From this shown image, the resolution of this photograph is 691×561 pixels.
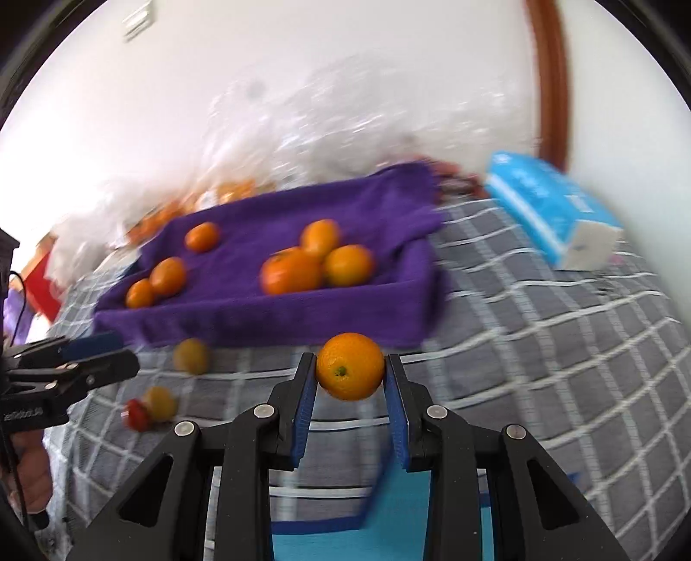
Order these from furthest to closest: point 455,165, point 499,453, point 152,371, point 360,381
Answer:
point 455,165 → point 152,371 → point 360,381 → point 499,453

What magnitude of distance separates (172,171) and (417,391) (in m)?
0.615

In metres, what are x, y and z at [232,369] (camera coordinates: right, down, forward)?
(-0.083, 0.053, 0.170)

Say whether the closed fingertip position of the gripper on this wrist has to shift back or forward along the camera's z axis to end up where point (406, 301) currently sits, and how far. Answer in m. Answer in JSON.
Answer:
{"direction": "forward", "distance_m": 0.025}

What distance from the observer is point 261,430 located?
0.226 feet

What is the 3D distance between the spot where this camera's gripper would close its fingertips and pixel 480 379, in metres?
0.072

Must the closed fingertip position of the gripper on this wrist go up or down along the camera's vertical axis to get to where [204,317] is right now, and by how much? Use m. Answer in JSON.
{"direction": "up", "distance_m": 0.020}

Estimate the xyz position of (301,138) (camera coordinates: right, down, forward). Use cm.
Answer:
(-6.6, -21.5, 31.7)

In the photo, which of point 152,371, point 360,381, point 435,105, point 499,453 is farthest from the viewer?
point 435,105

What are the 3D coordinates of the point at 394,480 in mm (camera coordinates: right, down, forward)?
(21, 90, 104)

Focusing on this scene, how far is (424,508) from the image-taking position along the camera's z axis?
0.090 metres

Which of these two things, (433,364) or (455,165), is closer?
(433,364)

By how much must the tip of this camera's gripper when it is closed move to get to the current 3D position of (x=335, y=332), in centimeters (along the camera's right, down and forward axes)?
(-1.0, -1.2, 3.8)

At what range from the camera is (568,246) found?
0.537 ft

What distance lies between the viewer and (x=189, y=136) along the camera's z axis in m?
0.393

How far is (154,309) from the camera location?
175mm

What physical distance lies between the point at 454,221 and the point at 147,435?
34.0 cm

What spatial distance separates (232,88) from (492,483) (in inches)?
18.61

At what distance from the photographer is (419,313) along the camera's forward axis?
0.155 meters

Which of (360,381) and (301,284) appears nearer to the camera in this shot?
(360,381)

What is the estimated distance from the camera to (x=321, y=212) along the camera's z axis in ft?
1.022

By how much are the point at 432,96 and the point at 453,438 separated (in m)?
0.500

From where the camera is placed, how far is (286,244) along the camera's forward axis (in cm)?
26.7

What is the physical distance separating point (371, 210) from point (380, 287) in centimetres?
15.6

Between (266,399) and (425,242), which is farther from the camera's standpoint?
(425,242)

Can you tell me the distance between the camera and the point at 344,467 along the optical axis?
0.372 ft

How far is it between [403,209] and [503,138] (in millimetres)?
276
